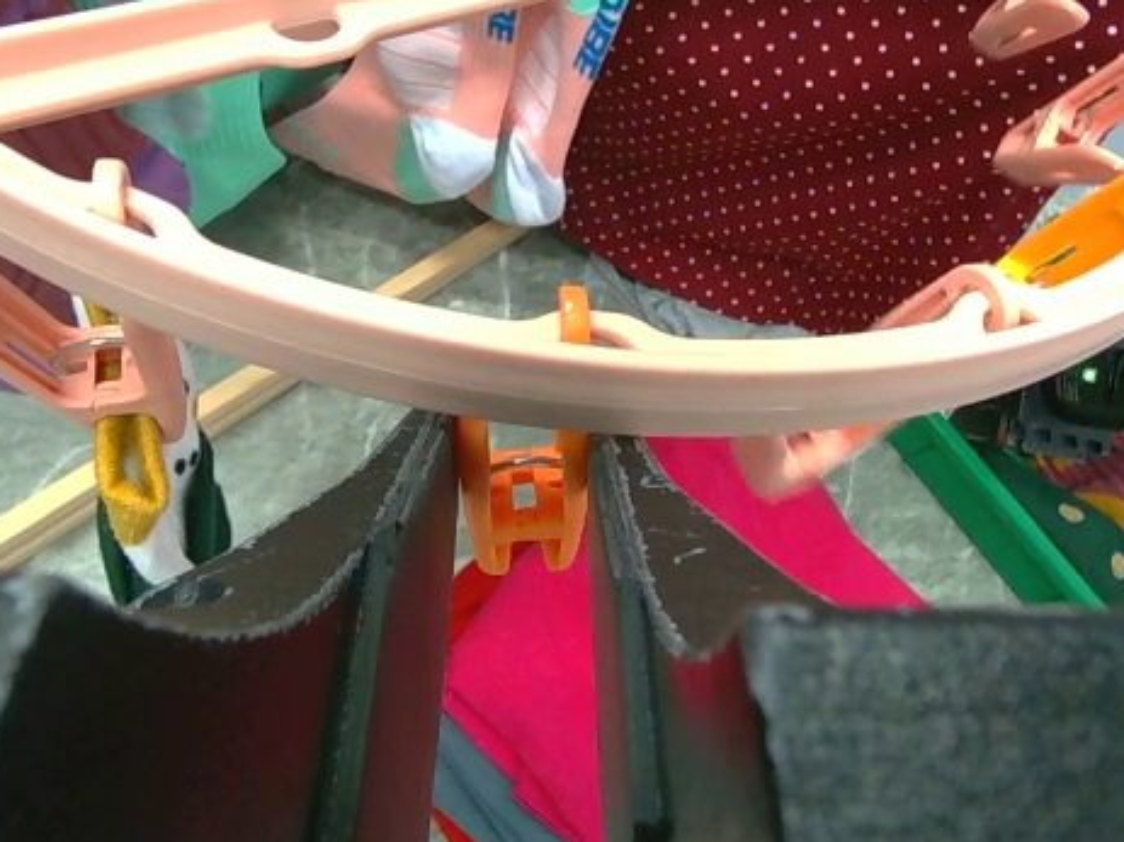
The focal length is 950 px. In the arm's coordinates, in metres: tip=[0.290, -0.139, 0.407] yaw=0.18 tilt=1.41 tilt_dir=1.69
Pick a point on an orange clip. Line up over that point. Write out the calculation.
Orange clip: at (523, 493)
Where the gripper would land: (529, 422)
Error right in the image ~ 0.000 m
Error up in the image ~ -0.010 m
Image right, in the arm's axes = (cos(yaw), sin(yaw)) = (cos(0.18), sin(0.18)) = (0.984, 0.179)
Image up, in the arm's axes = (-sin(yaw), cos(yaw)) = (-0.179, 0.984)
Move = error right * image right + error up * image up = 0.000 * (0.984, 0.179) + (-0.010) * (-0.179, 0.984) = (0.002, -0.010) m
Goal = tip + move = (0.290, -0.139) + (0.002, -0.010) = (0.292, -0.149) m
Length of the move = sqrt(0.002**2 + (-0.010)**2) = 0.010 m
Lined up before the move (within 0.02 m)? 0.010 < 0.02, so yes
